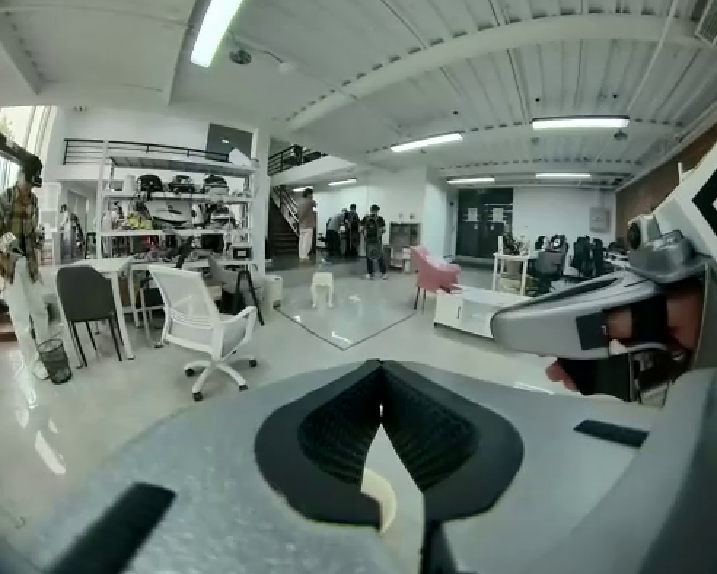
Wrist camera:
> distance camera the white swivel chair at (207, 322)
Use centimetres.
Approximately 116.3 centimetres.
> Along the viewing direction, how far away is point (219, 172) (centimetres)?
Approximately 257.0 centimetres.
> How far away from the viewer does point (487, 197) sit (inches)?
That's 187.1 inches.
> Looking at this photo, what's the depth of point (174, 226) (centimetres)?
I'd say 214.2 centimetres.
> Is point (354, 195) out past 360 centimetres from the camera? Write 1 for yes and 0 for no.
1
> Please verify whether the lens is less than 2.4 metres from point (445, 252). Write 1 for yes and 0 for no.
0
